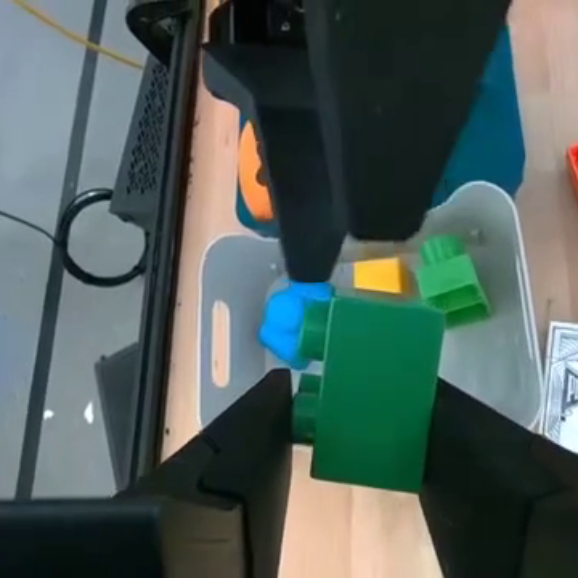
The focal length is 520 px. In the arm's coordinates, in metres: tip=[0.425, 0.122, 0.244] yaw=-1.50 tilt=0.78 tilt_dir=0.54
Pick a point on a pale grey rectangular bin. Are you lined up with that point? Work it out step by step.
Pale grey rectangular bin: at (503, 347)
Spot straight below the gripper: (342, 385)
Gap right in the image ≈ 0.023 m
Gap up in the image ≈ 0.057 m
Image right, in the arm's axes = (cos(yaw), sin(yaw)) = (cos(-1.50), sin(-1.50)) = (0.071, -0.997)
Image up, in the arm's axes = (-sin(yaw), cos(yaw)) = (0.997, 0.071)
Move = gap right × image right + gap up × image up = 0.023 × (0.071, -0.997) + 0.057 × (0.997, 0.071) = (0.058, -0.019) m
New position = tip + move = (0.425, 0.122) + (0.058, -0.019) = (0.483, 0.103) m
Length of the move = √(0.058² + (-0.019)²) = 0.061 m
Lined up (within 0.02 m)? 0.061 ≥ 0.02, so no
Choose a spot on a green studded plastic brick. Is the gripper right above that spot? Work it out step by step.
Green studded plastic brick: at (374, 394)
Spot straight below the gripper: (342, 385)
Gap right in the image ≈ 0.013 m
Gap up in the image ≈ -0.005 m
Image right, in the arm's axes = (cos(yaw), sin(yaw)) = (cos(-1.50), sin(-1.50)) = (0.071, -0.997)
Image up, in the arm's axes = (-sin(yaw), cos(yaw)) = (0.997, 0.071)
Move = gap right × image right + gap up × image up = 0.013 × (0.071, -0.997) + (-0.005) × (0.997, 0.071) = (-0.004, -0.013) m
New position = tip + move = (0.425, 0.122) + (-0.004, -0.013) = (0.421, 0.109) m
Length of the move = √((-0.004)² + (-0.013)²) = 0.014 m
Lined up (within 0.02 m)? 0.014 < 0.02, so yes
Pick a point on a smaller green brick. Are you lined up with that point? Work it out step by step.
Smaller green brick: at (455, 281)
Spot straight below the gripper: (342, 385)
Gap right in the image ≈ 0.006 m
Gap up in the image ≈ 0.082 m
Image right, in the arm's axes = (cos(yaw), sin(yaw)) = (cos(-1.50), sin(-1.50)) = (0.071, -0.997)
Image up, in the arm's axes = (-sin(yaw), cos(yaw)) = (0.997, 0.071)
Move = gap right × image right + gap up × image up = 0.006 × (0.071, -0.997) + 0.082 × (0.997, 0.071) = (0.082, 0.000) m
New position = tip + move = (0.425, 0.122) + (0.082, 0.000) = (0.507, 0.122) m
Length of the move = √(0.082² + 0.000²) = 0.082 m
Lined up (within 0.02 m)? 0.082 ≥ 0.02, so no
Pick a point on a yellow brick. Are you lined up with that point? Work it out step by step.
Yellow brick: at (379, 276)
Spot straight below the gripper: (342, 385)
Gap right in the image ≈ -0.045 m, ignoring height (the point only appears right of the landing spot because of the viewpoint)
Gap up in the image ≈ 0.103 m
Image right, in the arm's axes = (cos(yaw), sin(yaw)) = (cos(-1.50), sin(-1.50)) = (0.071, -0.997)
Image up, in the arm's axes = (-sin(yaw), cos(yaw)) = (0.997, 0.071)
Move = gap right × image right + gap up × image up = -0.045 × (0.071, -0.997) + 0.103 × (0.997, 0.071) = (0.099, 0.052) m
New position = tip + move = (0.425, 0.122) + (0.099, 0.052) = (0.524, 0.174) m
Length of the move = √(0.099² + 0.052²) = 0.112 m
Lined up (within 0.02 m)? 0.112 ≥ 0.02, so no
